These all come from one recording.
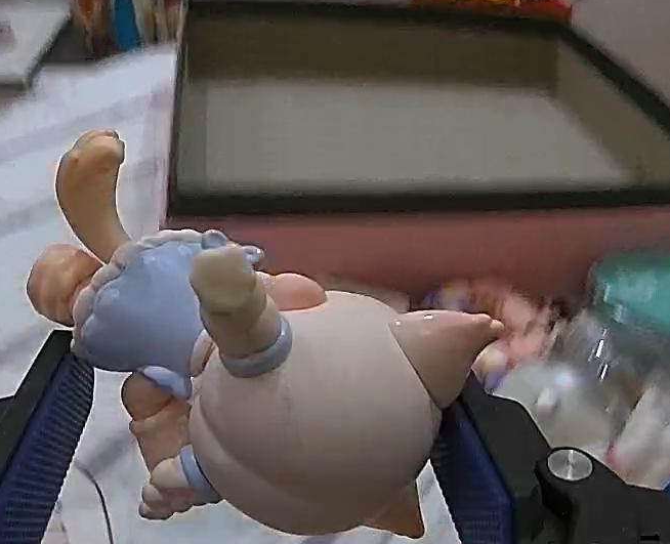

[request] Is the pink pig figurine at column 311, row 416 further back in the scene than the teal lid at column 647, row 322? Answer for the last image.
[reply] no
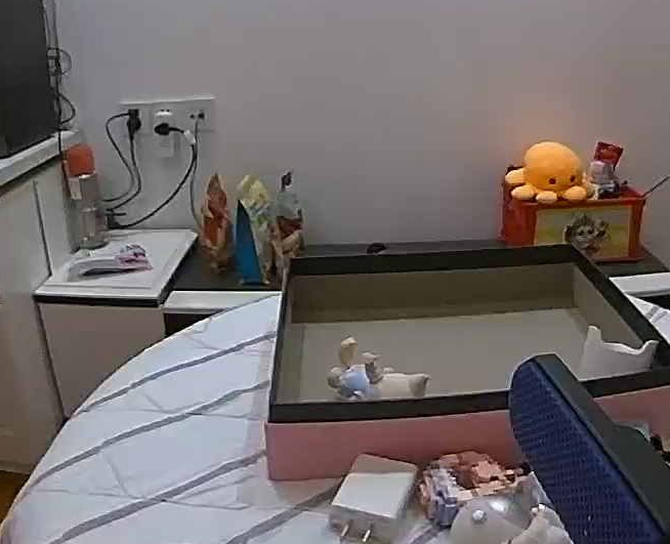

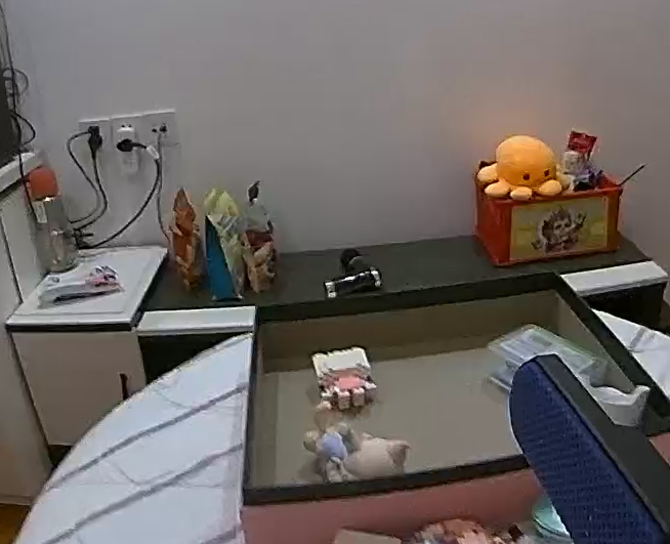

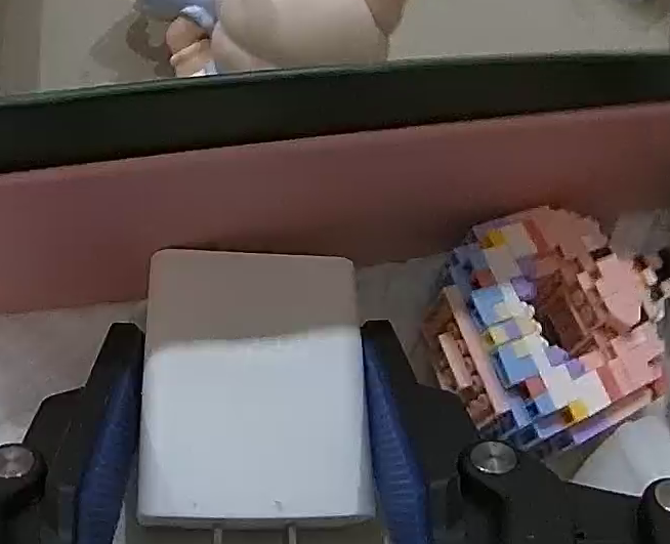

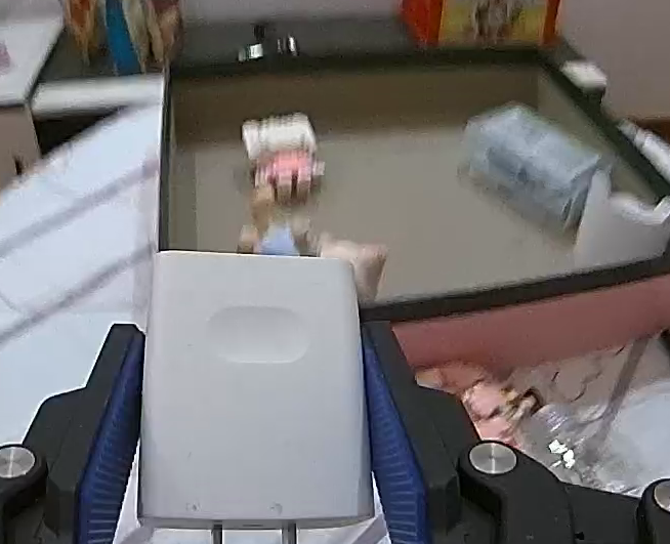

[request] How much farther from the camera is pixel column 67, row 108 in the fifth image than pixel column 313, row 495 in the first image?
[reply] 0.965m
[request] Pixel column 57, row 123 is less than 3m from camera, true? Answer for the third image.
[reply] yes
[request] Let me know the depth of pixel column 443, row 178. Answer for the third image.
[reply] ~1.559m
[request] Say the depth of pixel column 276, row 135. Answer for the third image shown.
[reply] ~1.493m
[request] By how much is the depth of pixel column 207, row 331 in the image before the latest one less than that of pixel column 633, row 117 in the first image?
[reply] 0.250m
